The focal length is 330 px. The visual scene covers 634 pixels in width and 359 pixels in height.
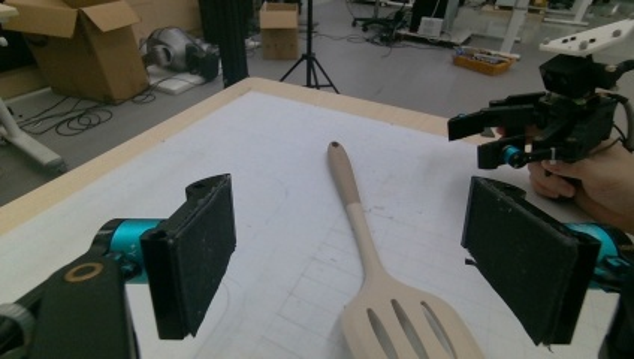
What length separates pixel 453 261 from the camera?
0.285m

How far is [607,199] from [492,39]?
3.719 metres

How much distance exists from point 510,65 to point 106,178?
315.0cm

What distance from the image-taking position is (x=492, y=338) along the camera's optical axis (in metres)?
0.230

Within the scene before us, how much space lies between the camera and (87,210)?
1.054 feet

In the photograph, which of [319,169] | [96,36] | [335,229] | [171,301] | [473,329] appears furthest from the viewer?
[96,36]

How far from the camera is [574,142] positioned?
26.2 centimetres

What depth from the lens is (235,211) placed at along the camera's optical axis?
327 millimetres

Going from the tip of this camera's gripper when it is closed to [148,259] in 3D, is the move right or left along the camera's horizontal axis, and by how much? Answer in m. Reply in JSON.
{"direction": "left", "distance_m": 0.044}

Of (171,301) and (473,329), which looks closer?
(171,301)

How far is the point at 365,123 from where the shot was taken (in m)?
0.485

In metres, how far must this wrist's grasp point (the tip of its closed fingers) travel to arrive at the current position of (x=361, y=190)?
0.249

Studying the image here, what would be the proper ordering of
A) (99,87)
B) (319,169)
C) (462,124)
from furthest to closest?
(99,87) → (319,169) → (462,124)

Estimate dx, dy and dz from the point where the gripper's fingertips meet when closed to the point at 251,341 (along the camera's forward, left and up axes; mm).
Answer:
(111, 55, -105)

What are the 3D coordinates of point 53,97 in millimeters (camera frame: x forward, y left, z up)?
(2001, 1644, 507)

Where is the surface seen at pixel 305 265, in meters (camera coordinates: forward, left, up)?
(0.277, 0.010, -0.073)

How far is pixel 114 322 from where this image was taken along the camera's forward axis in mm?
48

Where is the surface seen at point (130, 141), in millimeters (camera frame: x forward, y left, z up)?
(459, 265, 54)

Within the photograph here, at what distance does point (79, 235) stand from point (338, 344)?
0.251m

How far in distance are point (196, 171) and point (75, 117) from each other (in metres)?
1.916

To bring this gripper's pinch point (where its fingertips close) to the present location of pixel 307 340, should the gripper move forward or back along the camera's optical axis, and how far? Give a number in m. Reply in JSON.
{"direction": "forward", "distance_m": 0.113}

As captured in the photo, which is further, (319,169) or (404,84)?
(404,84)

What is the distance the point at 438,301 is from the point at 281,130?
30.9cm

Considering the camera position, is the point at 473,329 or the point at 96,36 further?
the point at 96,36

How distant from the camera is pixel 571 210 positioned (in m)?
0.342

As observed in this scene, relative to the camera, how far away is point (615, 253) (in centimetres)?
7.0

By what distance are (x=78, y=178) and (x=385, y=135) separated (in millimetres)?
390
